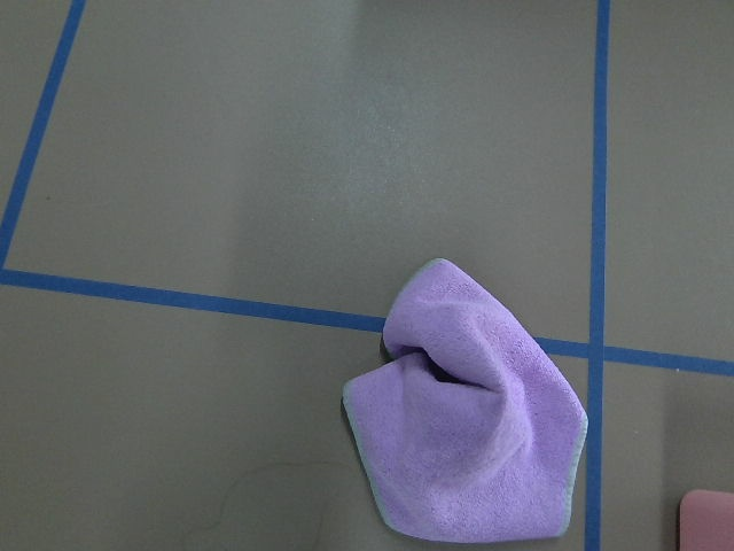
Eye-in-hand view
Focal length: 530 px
**depth from camera for the surface at 432,23
A: 1.531 m
B: 2.980 m
C: 0.404 m
D: 0.787 m**
C

**Say which is more distant from the camera: the surface at 91,169 or the surface at 462,434.
A: the surface at 462,434
B: the surface at 91,169**
B

**How far does the surface at 200,411 lie from the point of view of this shot?
A: 0.329 m
B: 0.609 m**
A

